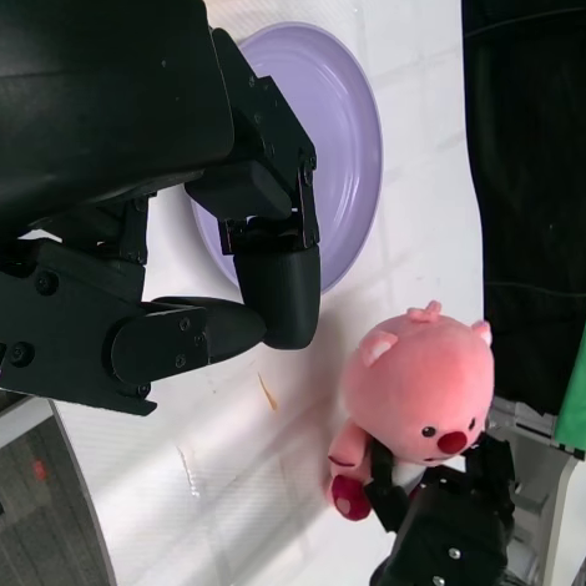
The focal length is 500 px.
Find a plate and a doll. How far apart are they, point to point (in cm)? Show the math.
Plate: at (336, 112), depth ~ 40.7 cm
Doll: at (423, 388), depth ~ 36.4 cm
Difference across the image ~ 22.6 cm
Depth difference = 40.7 - 36.4 = 4.3 cm
Straight-line distance = sqrt(difference across the image**2 + depth difference**2) = sqrt(22.6**2 + 4.3**2) = 23.0 cm
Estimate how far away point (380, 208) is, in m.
0.49
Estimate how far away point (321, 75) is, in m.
0.39
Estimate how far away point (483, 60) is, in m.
0.78
